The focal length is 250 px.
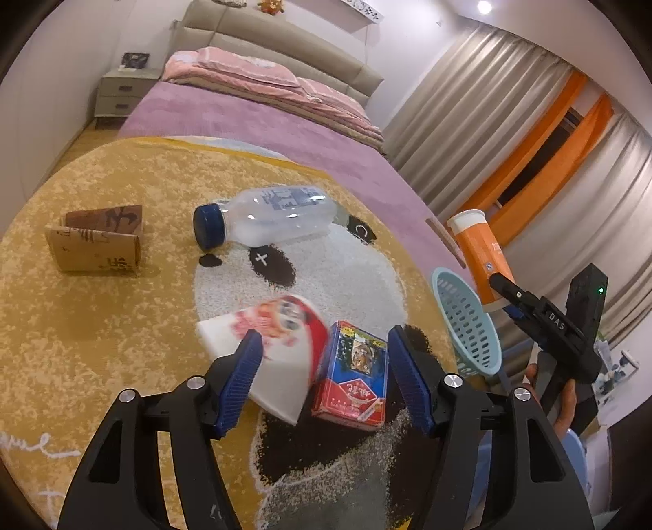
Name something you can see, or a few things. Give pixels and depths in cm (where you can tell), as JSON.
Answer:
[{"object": "panda rug", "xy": [102, 326]}, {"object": "red-and-blue card box", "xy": [353, 377], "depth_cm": 19.8}, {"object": "white snack packet", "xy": [269, 350]}]

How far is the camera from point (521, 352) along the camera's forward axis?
146.4cm

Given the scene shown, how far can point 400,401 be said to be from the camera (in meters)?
0.23

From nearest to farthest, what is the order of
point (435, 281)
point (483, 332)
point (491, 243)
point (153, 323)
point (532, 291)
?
point (153, 323) → point (491, 243) → point (435, 281) → point (483, 332) → point (532, 291)

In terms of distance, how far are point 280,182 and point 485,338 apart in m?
0.59

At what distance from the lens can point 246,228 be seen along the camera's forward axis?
0.720 ft

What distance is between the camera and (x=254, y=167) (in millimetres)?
330

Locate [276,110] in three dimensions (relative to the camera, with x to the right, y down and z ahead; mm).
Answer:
(-305, -971, 1289)

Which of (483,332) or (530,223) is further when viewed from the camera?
(530,223)

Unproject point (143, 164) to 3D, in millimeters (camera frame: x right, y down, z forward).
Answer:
(-217, -125, 221)

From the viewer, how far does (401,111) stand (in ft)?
7.75

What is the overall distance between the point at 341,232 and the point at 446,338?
0.22 metres

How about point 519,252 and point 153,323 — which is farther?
point 519,252

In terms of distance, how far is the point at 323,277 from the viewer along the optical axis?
27.5 centimetres

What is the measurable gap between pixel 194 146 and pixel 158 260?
200mm

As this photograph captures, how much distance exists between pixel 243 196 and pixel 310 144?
1061 mm

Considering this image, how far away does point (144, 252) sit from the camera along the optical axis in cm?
17.5

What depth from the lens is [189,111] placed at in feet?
2.50
